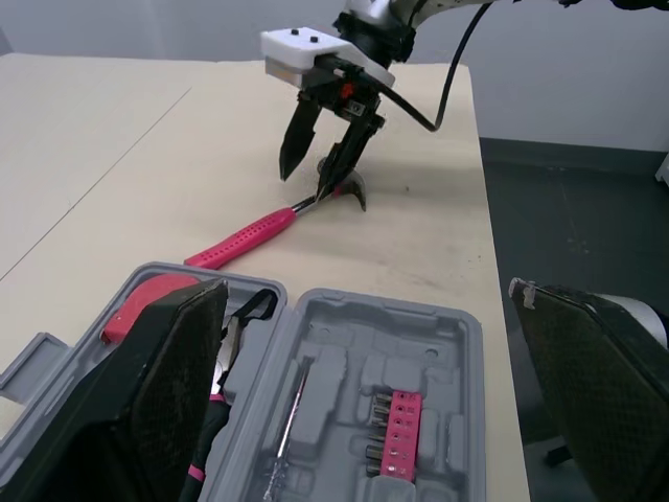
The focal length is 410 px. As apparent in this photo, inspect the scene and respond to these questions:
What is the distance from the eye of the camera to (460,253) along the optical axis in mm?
328

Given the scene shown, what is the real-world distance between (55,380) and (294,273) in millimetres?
164

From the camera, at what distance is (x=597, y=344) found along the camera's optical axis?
7.1cm

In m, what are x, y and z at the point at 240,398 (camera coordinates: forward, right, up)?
(0.229, -0.054, -0.082)

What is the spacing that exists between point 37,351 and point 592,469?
10.86 inches

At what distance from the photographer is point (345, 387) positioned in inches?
9.27

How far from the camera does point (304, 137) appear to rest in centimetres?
34.4

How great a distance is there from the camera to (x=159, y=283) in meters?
0.29

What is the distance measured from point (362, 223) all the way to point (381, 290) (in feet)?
0.25

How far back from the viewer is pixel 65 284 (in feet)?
1.03

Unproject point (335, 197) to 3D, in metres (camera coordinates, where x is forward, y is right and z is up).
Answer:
(0.383, -0.003, 0.052)

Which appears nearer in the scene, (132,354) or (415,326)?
(132,354)

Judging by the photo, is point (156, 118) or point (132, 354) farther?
point (156, 118)

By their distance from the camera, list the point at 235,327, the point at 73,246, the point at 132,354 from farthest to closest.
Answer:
1. the point at 73,246
2. the point at 235,327
3. the point at 132,354

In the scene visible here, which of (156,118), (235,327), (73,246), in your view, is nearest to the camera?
(235,327)

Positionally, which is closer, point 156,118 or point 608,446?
point 608,446

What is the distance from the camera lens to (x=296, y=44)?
0.817 ft

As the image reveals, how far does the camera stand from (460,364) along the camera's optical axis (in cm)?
24.7

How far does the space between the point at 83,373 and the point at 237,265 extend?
0.13 metres

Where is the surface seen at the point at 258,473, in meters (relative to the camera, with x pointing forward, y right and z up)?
(0.204, -0.040, -0.110)

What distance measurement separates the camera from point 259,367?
0.798ft

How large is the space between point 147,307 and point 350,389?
0.18 m

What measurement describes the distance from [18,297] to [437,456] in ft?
1.03
